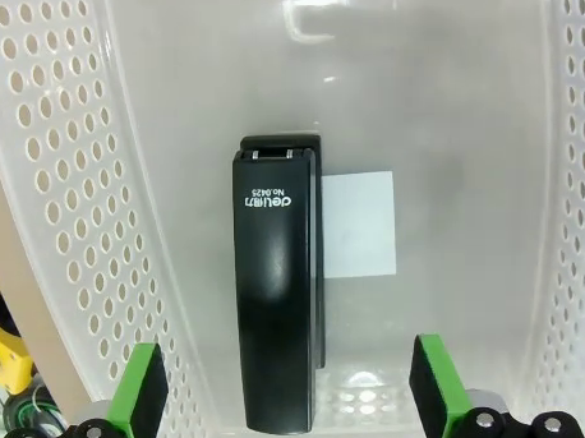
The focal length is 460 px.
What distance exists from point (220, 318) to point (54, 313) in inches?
3.90

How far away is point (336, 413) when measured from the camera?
0.251 meters

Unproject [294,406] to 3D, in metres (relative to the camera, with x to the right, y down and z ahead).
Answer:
(0.001, 0.078, 0.181)

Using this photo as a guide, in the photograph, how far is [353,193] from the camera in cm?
19.8

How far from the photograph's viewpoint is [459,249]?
7.94 inches

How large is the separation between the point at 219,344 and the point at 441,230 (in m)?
0.130

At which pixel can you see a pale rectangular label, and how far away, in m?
[358, 226], 0.204 m

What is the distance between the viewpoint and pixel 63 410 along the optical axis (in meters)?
0.290

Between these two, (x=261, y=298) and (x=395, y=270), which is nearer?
(x=261, y=298)

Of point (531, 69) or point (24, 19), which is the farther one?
point (531, 69)

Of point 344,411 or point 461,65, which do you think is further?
point 344,411

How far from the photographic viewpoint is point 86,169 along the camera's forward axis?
17.2 cm

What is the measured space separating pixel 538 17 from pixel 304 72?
0.099 meters

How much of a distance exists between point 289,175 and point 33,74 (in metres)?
0.099

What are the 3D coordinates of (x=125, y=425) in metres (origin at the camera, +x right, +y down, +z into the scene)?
(-0.039, 0.049, 0.097)

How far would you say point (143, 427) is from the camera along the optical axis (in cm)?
10.6

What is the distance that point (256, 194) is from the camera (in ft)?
0.535

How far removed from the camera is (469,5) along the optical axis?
159mm
